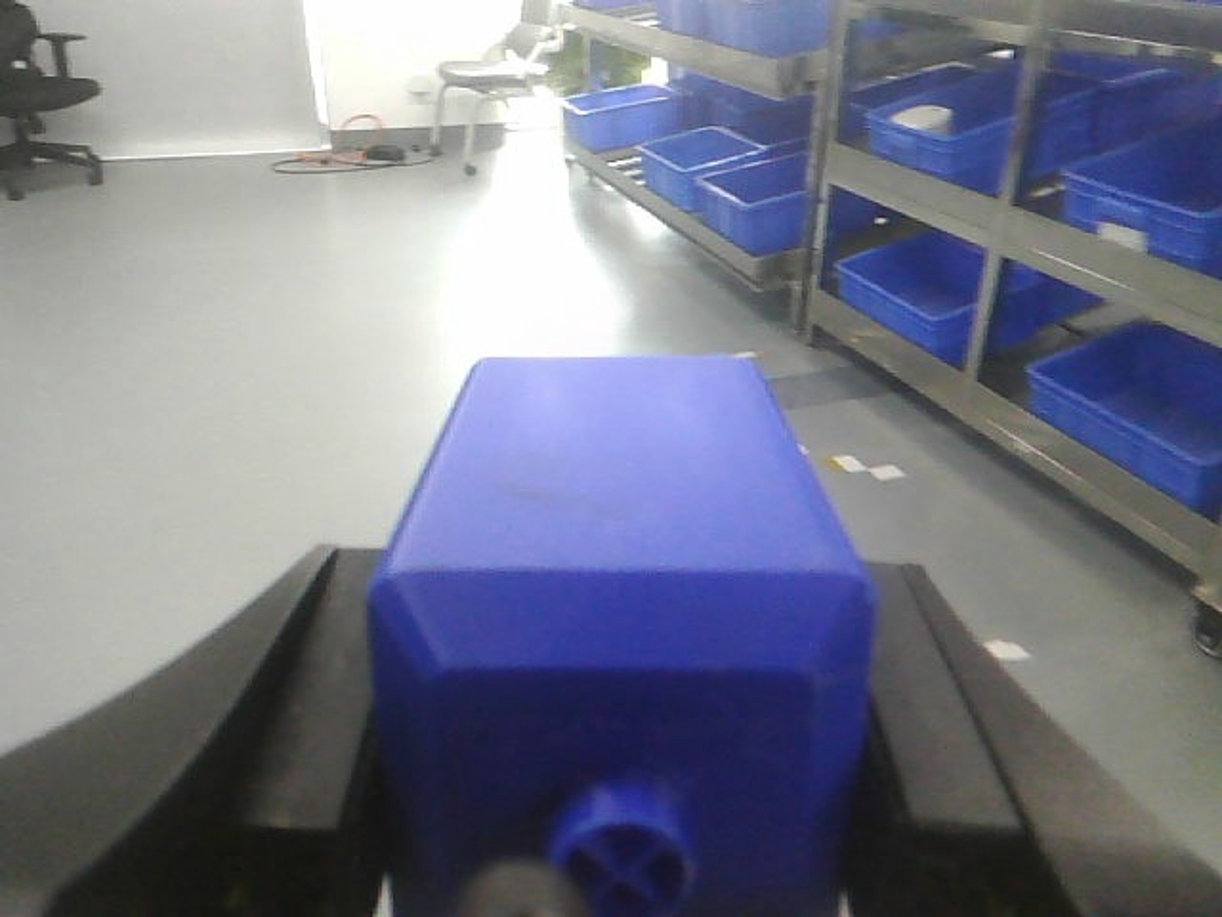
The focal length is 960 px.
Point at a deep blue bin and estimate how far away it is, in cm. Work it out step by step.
Position in the image: (621, 597)
Edges: (371, 637), (869, 637)
Size in the image = 869 − 371 = 498 px
True size ≈ 4.1 cm
Distance from the camera = focal length × true size / size in the image = 960 × 4.1 / 498 = 7.9 cm
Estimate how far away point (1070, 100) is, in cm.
210.1
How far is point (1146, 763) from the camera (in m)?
1.389
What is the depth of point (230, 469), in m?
2.078
